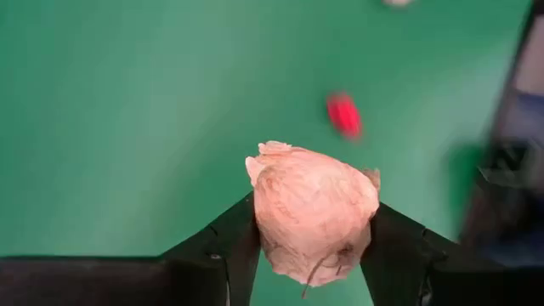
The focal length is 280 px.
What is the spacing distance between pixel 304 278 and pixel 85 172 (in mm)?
208

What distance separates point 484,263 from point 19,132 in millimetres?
283

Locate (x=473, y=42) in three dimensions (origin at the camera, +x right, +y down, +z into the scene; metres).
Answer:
(0.236, -0.134, 0.322)

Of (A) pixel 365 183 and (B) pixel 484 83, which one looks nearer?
(A) pixel 365 183

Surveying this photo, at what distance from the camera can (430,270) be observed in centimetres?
5.7

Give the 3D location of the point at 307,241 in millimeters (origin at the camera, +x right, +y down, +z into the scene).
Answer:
(10, 25, 80)

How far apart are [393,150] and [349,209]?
237mm

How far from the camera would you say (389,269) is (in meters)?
0.072

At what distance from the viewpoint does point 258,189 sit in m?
0.087

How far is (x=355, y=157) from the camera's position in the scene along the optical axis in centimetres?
28.1

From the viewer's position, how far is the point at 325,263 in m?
0.084

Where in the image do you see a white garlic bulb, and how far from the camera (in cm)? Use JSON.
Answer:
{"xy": [310, 212], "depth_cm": 7.9}

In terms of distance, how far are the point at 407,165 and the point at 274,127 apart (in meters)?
0.154

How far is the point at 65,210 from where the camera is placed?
0.214 meters

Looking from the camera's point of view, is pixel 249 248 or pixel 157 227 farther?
pixel 157 227

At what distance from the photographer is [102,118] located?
0.221m

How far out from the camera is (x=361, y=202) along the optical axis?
8.2 cm

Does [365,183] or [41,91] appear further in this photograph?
[41,91]
